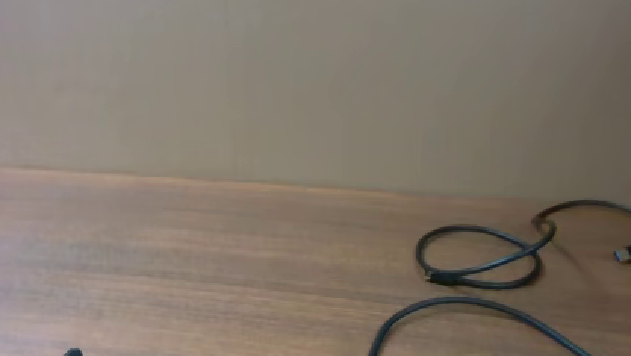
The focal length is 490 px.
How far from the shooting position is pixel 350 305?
41.3 centimetres

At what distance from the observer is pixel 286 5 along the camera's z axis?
57.2 centimetres

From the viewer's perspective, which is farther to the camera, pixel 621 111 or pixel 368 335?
pixel 621 111

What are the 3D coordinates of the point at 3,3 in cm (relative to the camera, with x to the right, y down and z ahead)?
(-38.9, -21.7, 63.0)

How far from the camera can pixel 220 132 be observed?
646 mm

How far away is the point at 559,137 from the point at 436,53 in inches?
6.92

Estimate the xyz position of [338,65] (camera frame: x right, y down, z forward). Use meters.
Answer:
(0.027, -0.131, 0.588)

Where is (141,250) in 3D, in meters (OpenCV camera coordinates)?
(-0.176, 0.074, 0.498)

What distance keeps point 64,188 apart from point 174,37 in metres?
0.25

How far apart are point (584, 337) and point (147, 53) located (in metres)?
0.56

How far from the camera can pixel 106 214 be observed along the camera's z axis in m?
0.58

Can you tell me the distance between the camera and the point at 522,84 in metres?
0.56

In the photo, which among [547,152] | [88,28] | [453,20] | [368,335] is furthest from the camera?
[88,28]

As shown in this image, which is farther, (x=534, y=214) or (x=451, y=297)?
(x=534, y=214)

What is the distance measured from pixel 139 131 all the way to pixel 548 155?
1.711ft

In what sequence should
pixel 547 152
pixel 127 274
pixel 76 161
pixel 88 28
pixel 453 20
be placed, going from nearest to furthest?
pixel 127 274
pixel 453 20
pixel 547 152
pixel 88 28
pixel 76 161

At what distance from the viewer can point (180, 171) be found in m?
0.68

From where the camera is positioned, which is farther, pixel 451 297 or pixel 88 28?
pixel 88 28

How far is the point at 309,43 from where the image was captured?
0.58 meters

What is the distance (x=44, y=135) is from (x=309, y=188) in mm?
380

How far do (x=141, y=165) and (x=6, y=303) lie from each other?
293mm

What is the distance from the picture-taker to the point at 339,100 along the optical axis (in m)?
0.60

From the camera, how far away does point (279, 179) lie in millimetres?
655
